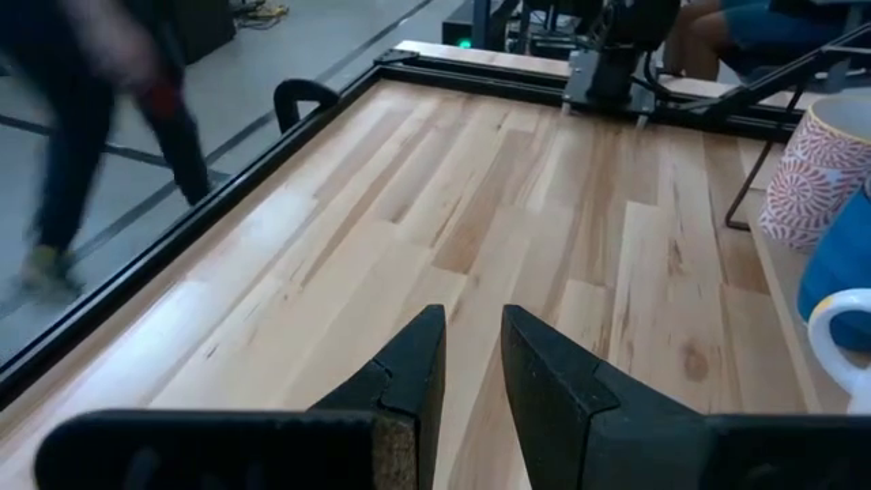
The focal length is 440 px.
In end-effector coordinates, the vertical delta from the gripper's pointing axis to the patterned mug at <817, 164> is 0.3 centimeters up.
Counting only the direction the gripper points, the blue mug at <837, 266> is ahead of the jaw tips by 17.1 centimeters.
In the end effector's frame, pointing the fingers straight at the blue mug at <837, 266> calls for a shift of 25.2 centimeters to the right and 5.3 centimeters down.
